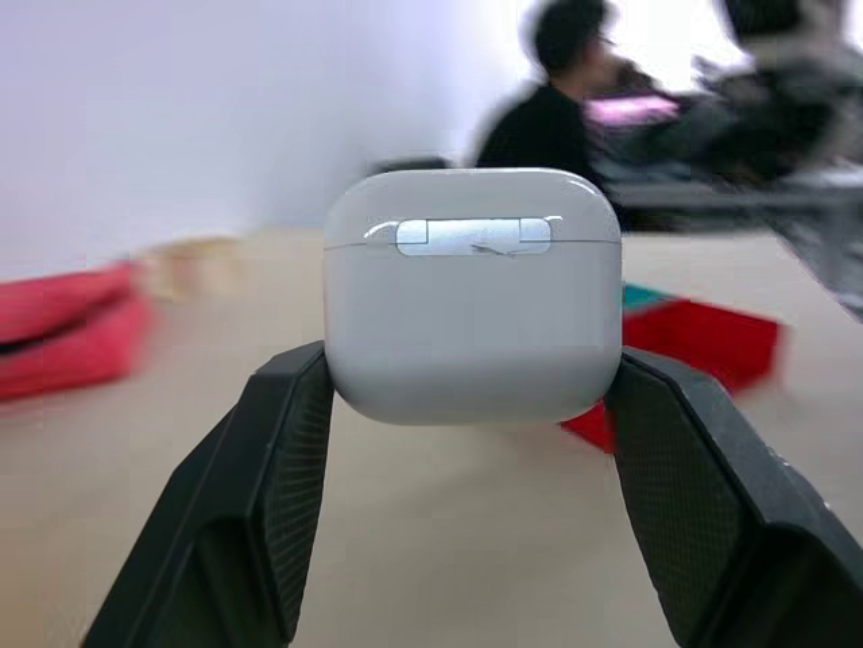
the white case z-depth: 9 centimetres
the white case breadth: 5 centimetres
